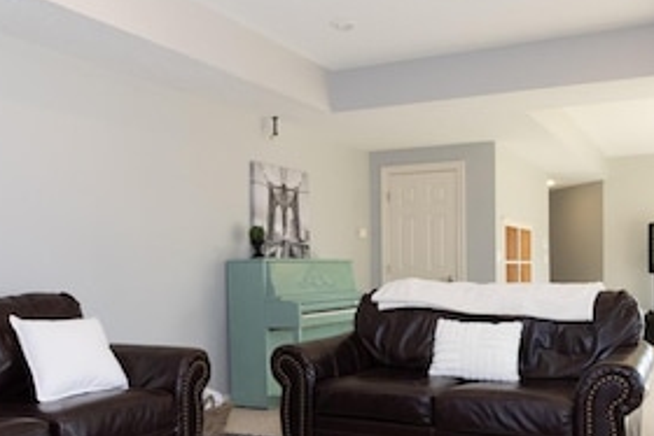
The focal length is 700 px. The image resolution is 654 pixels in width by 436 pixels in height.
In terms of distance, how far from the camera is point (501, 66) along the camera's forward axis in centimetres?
478

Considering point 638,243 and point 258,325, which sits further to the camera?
point 638,243

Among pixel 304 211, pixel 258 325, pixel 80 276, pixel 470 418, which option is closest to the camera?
pixel 470 418

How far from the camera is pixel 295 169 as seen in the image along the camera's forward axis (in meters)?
6.01

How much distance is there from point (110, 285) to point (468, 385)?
2.31 metres

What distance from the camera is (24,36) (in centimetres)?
382

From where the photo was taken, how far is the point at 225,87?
472 centimetres

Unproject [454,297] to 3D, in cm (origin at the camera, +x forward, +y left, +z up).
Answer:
(369, -69, -44)

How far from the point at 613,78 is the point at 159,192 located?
3008 millimetres

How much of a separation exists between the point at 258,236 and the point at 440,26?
1957 millimetres

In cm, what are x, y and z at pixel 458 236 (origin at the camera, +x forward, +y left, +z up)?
(673, -130, -20)

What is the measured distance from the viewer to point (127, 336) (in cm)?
438

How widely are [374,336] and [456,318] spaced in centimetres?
48

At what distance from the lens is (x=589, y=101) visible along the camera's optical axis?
4953mm

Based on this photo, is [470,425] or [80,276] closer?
[470,425]

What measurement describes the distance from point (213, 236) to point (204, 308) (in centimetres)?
53

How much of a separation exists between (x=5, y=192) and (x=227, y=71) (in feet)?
4.72

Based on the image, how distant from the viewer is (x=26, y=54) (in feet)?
12.8

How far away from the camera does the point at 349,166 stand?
685 centimetres

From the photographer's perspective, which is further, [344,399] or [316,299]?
[316,299]

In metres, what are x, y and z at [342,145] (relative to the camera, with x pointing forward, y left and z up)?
(6.75, -0.17, 0.67)

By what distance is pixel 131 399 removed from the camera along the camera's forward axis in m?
2.97

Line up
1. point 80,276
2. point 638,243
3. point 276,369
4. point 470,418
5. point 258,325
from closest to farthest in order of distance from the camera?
point 470,418
point 276,369
point 80,276
point 258,325
point 638,243
